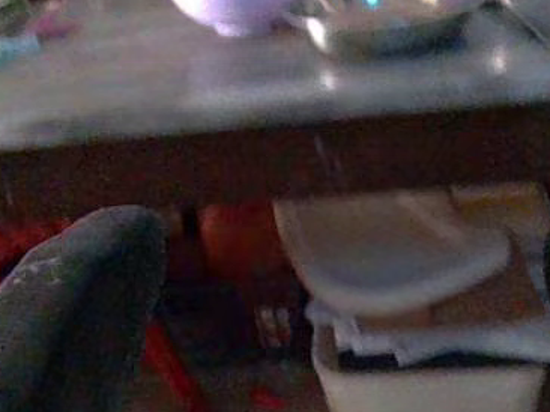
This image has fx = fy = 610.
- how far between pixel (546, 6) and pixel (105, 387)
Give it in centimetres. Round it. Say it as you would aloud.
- forty-four centimetres
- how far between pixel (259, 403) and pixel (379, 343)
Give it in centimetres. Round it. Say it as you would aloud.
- thirty-four centimetres
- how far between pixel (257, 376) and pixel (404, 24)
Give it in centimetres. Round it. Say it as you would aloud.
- eighty-two centimetres
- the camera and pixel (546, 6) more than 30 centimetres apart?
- yes
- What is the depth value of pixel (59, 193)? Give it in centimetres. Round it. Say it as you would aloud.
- forty-one centimetres
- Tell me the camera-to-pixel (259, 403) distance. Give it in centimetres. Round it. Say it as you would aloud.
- one hundred two centimetres
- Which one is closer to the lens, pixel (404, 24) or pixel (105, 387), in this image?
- pixel (105, 387)
